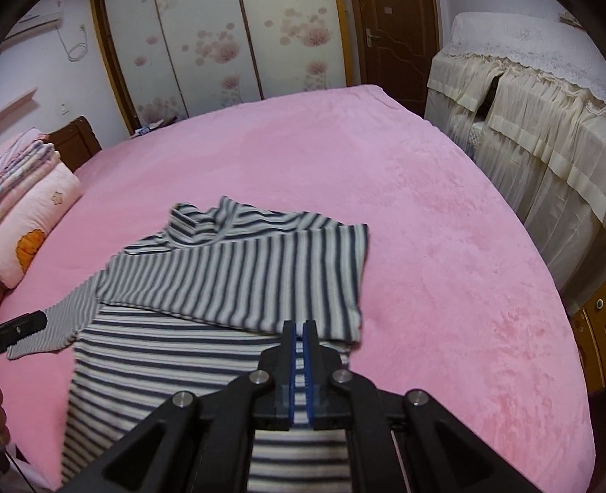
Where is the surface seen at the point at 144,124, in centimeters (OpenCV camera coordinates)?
(-155.1, -123.8, 184.9)

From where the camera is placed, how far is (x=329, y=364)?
3.28 inches

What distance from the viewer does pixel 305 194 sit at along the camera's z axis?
43.1 cm

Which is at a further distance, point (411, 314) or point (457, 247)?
point (457, 247)

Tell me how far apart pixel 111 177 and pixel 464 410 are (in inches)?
52.75

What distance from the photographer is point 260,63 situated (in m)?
1.54

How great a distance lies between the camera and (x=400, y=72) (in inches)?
78.03

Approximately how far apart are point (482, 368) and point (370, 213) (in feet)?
0.89

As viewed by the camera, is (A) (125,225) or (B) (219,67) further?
(B) (219,67)

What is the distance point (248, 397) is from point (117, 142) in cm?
258.1

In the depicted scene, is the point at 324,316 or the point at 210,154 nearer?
the point at 324,316

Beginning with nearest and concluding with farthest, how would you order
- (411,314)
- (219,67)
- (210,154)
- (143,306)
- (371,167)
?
(411,314), (143,306), (371,167), (210,154), (219,67)

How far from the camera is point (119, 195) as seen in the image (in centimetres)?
65.2

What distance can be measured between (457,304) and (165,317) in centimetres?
37.1

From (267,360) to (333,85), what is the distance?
2.10m

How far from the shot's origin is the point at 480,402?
15.9 centimetres

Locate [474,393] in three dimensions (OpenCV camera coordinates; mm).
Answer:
(175, 144, 168)

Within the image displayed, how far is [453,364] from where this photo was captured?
197mm

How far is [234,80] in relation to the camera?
1630mm

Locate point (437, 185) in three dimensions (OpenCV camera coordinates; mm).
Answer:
(247, -115, 395)

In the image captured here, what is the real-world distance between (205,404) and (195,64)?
7.500 ft

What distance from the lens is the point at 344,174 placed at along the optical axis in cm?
46.3

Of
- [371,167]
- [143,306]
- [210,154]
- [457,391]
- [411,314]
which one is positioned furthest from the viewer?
[210,154]
